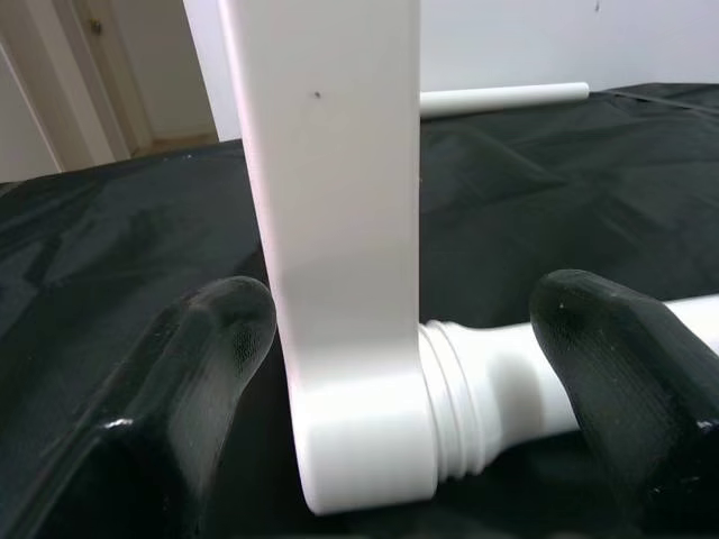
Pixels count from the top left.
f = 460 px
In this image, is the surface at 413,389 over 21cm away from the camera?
nope

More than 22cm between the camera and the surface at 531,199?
yep

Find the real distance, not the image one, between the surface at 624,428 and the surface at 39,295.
30.8cm

